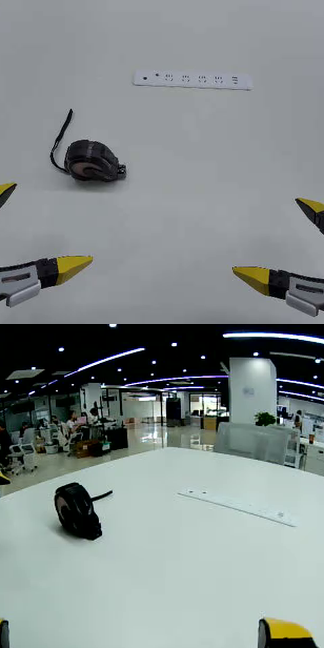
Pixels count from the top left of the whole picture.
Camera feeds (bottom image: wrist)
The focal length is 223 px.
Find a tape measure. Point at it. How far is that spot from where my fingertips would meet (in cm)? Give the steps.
Where the fingertips would meet: pixel (141, 618), depth ≈ 12.5 cm
Tape measure: pixel (78, 510), depth ≈ 36.9 cm
Ahead = object depth − fingertip depth = 36.9 − 12.5 = 24.4 cm
Right of the fingertips ≈ -10.0 cm
Down from the fingertips ≈ -7.3 cm
Total distance = √(ahead² + right² + down²) = √(24.4² + (-10.0)² + (-7.3)²) = 27.4 cm
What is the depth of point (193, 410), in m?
5.14
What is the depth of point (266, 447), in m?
1.02
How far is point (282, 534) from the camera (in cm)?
35.4
